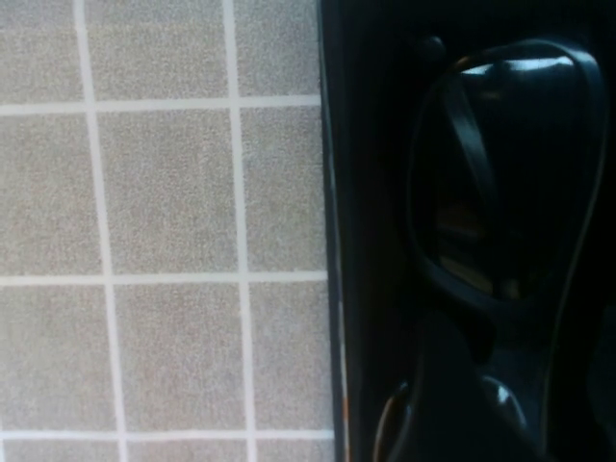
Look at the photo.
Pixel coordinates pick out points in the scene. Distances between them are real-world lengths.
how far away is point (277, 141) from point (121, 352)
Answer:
77 millimetres
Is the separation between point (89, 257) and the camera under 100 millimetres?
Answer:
No
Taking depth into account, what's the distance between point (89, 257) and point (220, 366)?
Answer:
49 millimetres
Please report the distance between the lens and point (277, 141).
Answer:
158 millimetres
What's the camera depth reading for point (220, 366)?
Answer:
170 millimetres
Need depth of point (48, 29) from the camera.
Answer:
157 millimetres
